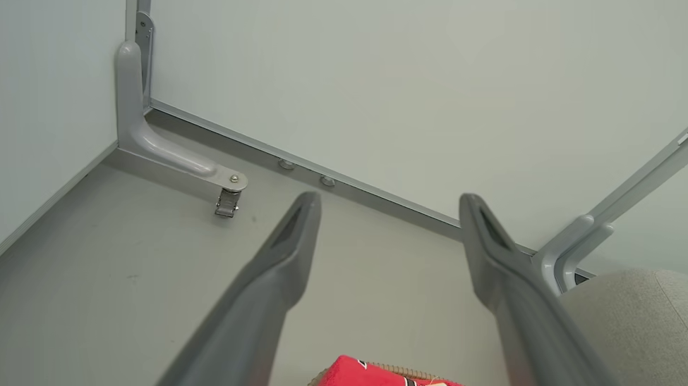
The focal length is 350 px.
Prompt: Is it the grey seat at pixel (676, 350) or pixel (577, 274) that's closer to the camera? Reply in plain English.
Response: The grey seat at pixel (676, 350) is nearer the lens.

Prompt: Determine the distance from the grey seat at pixel (676, 350) to pixel (351, 215). In centimetres, please. No need to be exact. Reply in plain English.
Response: roughly 64 cm

Prompt: Does the camera see pixel (596, 308) at a greater distance than pixel (351, 215)? (yes/no)
Response: No

Prompt: Depth estimate for pixel (302, 129), please. In centimetres, please. No need to be exact. Reply in plain English.
Response: It's about 74 cm away.

Prompt: Does the camera see pixel (451, 303) at a greater distance than pixel (80, 10)? (yes/no)
Response: Yes

Prompt: Looking at this photo, what's the depth of pixel (235, 216)? In centimetres, please. No need to be exact. Reply in plain English.
Response: 72 cm from the camera.

